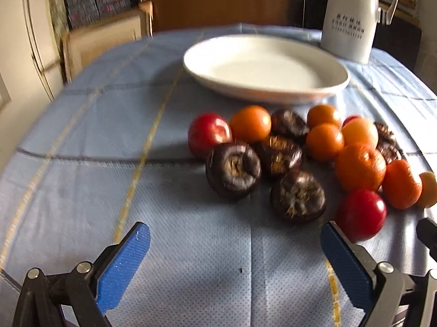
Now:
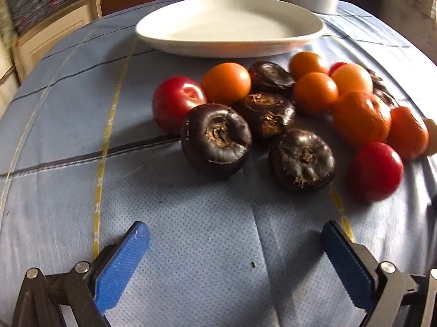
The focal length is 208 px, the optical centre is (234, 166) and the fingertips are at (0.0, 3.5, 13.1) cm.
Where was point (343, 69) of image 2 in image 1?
[352, 123]
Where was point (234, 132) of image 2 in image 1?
[247, 167]
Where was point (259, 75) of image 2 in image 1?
[279, 122]
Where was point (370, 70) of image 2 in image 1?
[384, 124]
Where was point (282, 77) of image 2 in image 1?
[299, 125]
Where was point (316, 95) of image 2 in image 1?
[323, 144]
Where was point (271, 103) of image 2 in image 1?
[283, 147]
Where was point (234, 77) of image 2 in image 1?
[258, 122]
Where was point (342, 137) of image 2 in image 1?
[339, 181]
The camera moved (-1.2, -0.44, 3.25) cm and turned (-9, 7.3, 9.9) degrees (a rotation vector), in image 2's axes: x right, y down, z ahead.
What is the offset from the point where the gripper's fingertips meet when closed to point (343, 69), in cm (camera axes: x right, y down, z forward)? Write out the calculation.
In image 1: (352, 123)
Lens distortion: too large to triangulate
Depth ≈ 14.5 cm
Right of the camera ≈ 9.2 cm
Down from the camera ≈ -8.2 cm
Offset = (right, down, depth) - fingertips = (9.2, -8.2, 14.5) - (0.0, 3.5, 13.1) = (9.2, -11.7, 1.4) cm
Between the fingers? no
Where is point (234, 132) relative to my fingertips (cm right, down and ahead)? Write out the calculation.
In image 1: (247, 167)
Lens distortion: small
Corrected for the turn = (247, 167) rotated by (9, -7.3, -9.9) degrees = (218, 134)
Parallax in x = 218 - 234 = -16 px
Pixels from centre = 218 - 234 = -16 px
Depth = (focal length * move right - pixels from centre * move ahead) / parallax = (208 * (-1.2) - (-16) * 3.25) / (-16) = (-249.6 - (-52)) / (-16) = -197.6 / (-16) = 12.3 cm
Right of the camera = (x - centre x) * depth / focal length = (234 - 234) * 12.3 / 208 = 0.0 cm
Down from the camera = (y - centre y) * depth / focal length = (132 - 166) * 12.3 / 208 = -2.0 cm
Offset = (right, down, depth) - fingertips = (0.0, -2.0, 12.3) - (0.0, 3.5, 13.1) = (0.0, -5.5, -0.8) cm
Between the fingers? no
